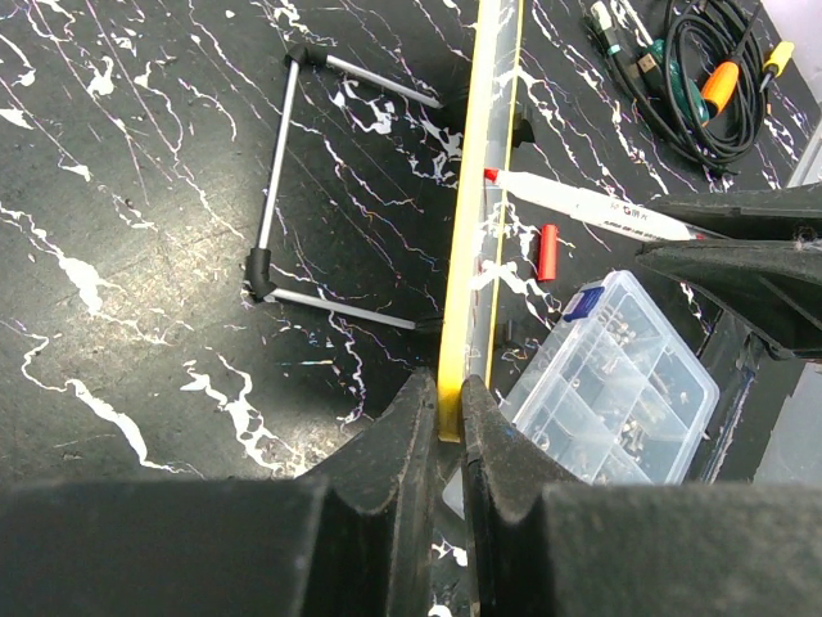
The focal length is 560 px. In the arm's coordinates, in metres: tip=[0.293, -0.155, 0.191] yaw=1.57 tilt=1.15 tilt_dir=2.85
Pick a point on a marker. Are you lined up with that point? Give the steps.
Marker: at (608, 212)
Where the gripper would land if it went straight down: (276, 398)
Gap right in the image ≈ 0.052 m
Gap up in the image ≈ 0.054 m
Image right, in the arm's axes = (cos(yaw), sin(yaw)) = (cos(1.57), sin(1.57)) = (0.001, 1.000)
Image up, in the arm's axes = (-sin(yaw), cos(yaw)) = (-1.000, 0.001)
Move = gap right * image right + gap up * image up = 0.052 * (0.001, 1.000) + 0.054 * (-1.000, 0.001) = (-0.054, 0.052) m
New position = tip + move = (0.293, -0.155) + (-0.054, 0.052) = (0.239, -0.103) m
Length of the move = sqrt((-0.054)^2 + 0.052^2) = 0.075 m
Lined up (within 0.02 m)? 0.075 >= 0.02, so no
